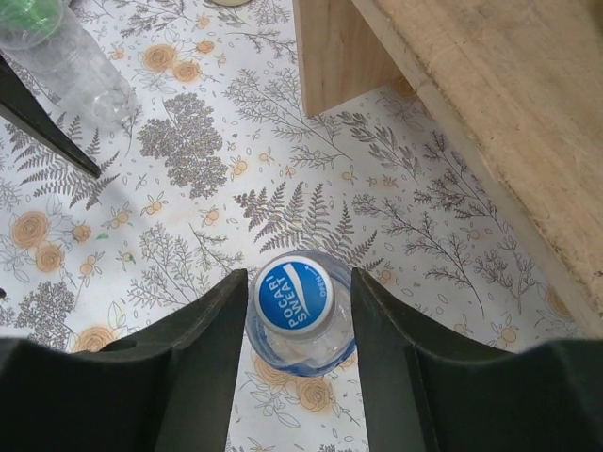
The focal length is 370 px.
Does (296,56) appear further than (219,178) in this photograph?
Yes

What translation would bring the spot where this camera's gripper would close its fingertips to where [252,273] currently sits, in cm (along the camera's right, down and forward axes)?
(-4.6, 2.2, 20.2)

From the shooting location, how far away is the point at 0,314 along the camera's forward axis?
354 millimetres

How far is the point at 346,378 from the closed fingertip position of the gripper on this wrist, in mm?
206

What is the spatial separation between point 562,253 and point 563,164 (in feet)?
0.117

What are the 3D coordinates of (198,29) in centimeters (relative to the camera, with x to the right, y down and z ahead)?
(-12.4, -24.1, 44.0)

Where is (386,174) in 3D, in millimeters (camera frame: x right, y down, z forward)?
(85, -56, 372)

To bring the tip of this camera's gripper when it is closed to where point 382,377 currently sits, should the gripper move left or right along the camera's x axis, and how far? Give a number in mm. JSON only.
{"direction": "right", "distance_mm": 21}

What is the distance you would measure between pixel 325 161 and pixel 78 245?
0.865 ft

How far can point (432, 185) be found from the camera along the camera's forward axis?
36.6cm

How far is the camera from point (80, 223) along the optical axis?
1.235ft

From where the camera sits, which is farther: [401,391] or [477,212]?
[477,212]

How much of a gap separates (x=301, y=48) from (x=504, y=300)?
0.282 m

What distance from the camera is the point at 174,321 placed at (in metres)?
0.091

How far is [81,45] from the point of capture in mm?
321

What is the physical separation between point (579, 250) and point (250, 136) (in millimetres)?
324

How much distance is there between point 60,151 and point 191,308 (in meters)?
0.190

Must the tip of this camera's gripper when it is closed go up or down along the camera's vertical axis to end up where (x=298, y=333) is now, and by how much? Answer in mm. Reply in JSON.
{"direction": "down", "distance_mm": 20}

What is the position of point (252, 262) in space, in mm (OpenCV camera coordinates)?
(-47, 31, 354)

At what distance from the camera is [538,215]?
0.439 ft

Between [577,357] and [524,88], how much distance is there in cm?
15.0

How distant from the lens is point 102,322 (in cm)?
34.6

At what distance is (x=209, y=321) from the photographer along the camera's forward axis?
3.58 inches

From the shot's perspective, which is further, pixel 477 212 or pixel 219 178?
pixel 219 178

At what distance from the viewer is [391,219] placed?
14.11 inches

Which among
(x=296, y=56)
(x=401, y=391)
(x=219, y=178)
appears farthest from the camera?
(x=296, y=56)

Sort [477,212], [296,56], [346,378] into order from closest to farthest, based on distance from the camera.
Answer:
[346,378]
[477,212]
[296,56]
